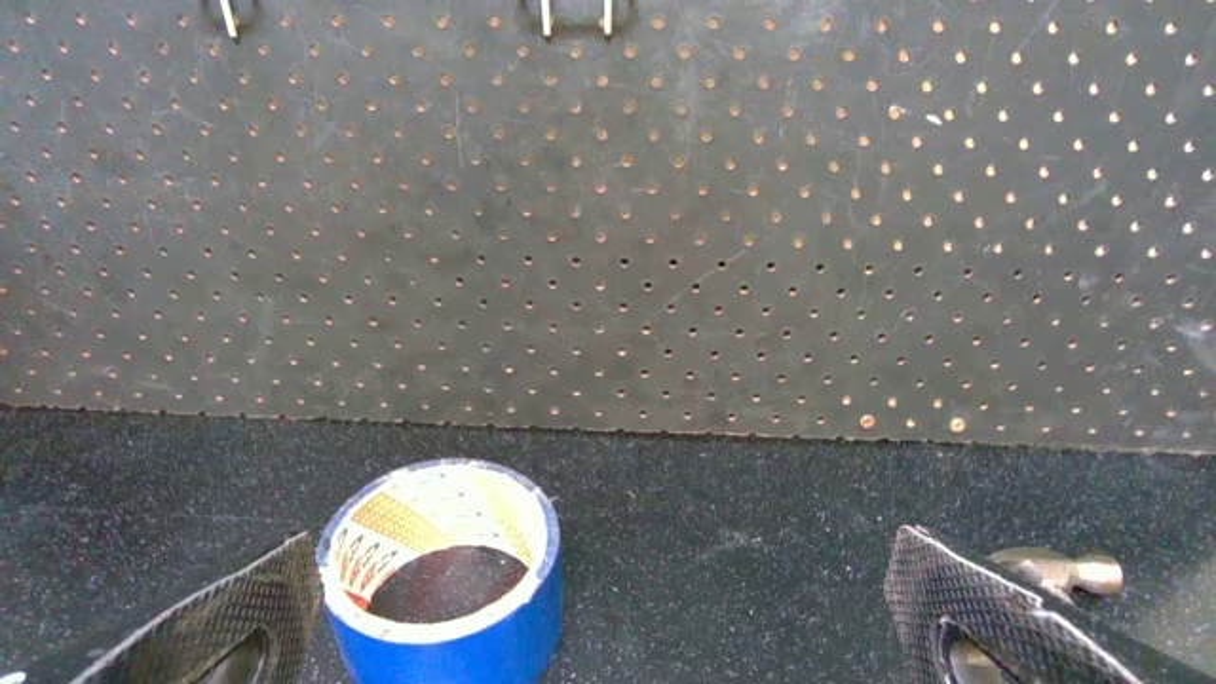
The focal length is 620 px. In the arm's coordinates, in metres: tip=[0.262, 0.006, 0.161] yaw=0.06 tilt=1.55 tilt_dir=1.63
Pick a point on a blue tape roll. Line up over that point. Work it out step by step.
Blue tape roll: at (441, 569)
Spot straight below the gripper: below the image
Gap right in the image ≈ -0.074 m
Gap up in the image ≈ 0.119 m
Image right, in the arm's axes = (cos(yaw), sin(yaw)) = (cos(0.06), sin(0.06)) = (0.998, 0.060)
Image up, in the arm's axes = (-sin(yaw), cos(yaw)) = (-0.060, 0.998)
Move = gap right × image right + gap up × image up = -0.074 × (0.998, 0.060) + 0.119 × (-0.060, 0.998) = (-0.081, 0.114) m
Goal = tip + move = (0.262, 0.006) + (-0.081, 0.114) = (0.181, 0.120) m
Distance to move = √((-0.081)² + 0.114²) = 0.140 m
Lined up before the move (within 0.02 m)? 0.140 ≥ 0.02, so no
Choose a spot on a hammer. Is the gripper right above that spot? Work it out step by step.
Hammer: at (1059, 569)
Spot straight below the gripper: below the image
Gap right in the image ≈ 0.198 m
Gap up in the image ≈ 0.119 m
Image right, in the arm's axes = (cos(yaw), sin(yaw)) = (cos(0.06), sin(0.06)) = (0.998, 0.060)
Image up, in the arm's axes = (-sin(yaw), cos(yaw)) = (-0.060, 0.998)
Move = gap right × image right + gap up × image up = 0.198 × (0.998, 0.060) + 0.119 × (-0.060, 0.998) = (0.190, 0.131) m
Goal = tip + move = (0.262, 0.006) + (0.190, 0.131) = (0.452, 0.137) m
Distance to move = √(0.190² + 0.131²) = 0.231 m
Lined up (within 0.02 m)? 0.231 ≥ 0.02, so no
